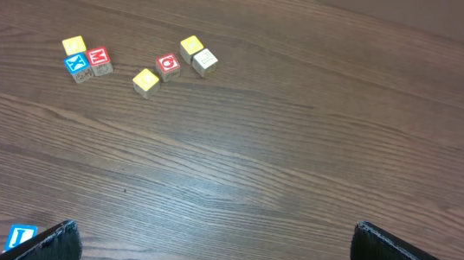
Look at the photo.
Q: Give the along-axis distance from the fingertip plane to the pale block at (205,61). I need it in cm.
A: 39.5
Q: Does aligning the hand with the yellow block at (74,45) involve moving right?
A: nope
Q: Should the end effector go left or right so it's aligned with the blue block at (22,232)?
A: left
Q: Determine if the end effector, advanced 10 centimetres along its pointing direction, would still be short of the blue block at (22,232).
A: yep
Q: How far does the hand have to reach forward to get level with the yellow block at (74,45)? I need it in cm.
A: 38.3
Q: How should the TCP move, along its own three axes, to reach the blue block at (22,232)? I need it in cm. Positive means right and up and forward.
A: -23.5, -18.0, 18.5
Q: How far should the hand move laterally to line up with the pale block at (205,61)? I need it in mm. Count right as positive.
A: -16
